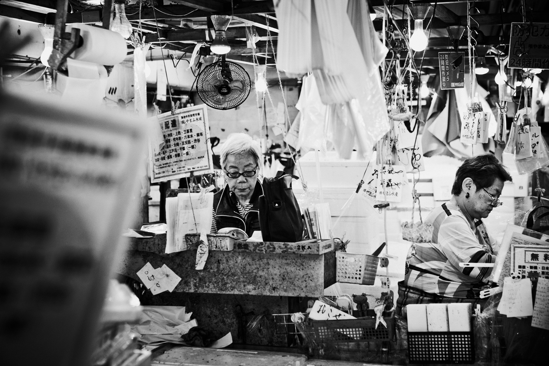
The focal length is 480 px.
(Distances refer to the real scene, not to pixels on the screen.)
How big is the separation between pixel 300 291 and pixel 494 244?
2.15 m

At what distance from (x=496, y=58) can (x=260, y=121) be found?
470 cm

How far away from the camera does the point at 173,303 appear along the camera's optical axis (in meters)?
4.05

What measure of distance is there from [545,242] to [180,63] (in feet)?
23.6

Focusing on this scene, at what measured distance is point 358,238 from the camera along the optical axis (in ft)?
24.0

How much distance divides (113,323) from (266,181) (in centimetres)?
232

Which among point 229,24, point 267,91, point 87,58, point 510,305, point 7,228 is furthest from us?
point 229,24

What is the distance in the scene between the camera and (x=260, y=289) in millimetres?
3619

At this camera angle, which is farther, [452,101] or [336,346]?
[452,101]

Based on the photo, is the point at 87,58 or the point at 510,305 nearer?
the point at 87,58

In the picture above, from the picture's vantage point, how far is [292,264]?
354cm

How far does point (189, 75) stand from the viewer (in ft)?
30.0

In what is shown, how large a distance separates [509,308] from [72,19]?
5.15 metres

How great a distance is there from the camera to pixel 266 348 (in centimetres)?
370

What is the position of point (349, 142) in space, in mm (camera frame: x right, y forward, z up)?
(429, 2748, 234)

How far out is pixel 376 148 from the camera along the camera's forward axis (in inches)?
199

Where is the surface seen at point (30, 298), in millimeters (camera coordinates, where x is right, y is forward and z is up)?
(-501, 982, -236)

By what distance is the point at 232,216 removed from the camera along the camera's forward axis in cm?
482

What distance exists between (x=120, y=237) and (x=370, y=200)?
4136 millimetres

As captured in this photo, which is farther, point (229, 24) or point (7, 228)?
point (229, 24)

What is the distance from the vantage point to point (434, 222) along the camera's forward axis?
392cm

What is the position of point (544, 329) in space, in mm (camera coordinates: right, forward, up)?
(1793, 3182, -975)

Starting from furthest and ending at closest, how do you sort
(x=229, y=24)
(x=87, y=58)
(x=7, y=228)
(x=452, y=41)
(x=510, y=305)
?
(x=229, y=24), (x=452, y=41), (x=510, y=305), (x=87, y=58), (x=7, y=228)
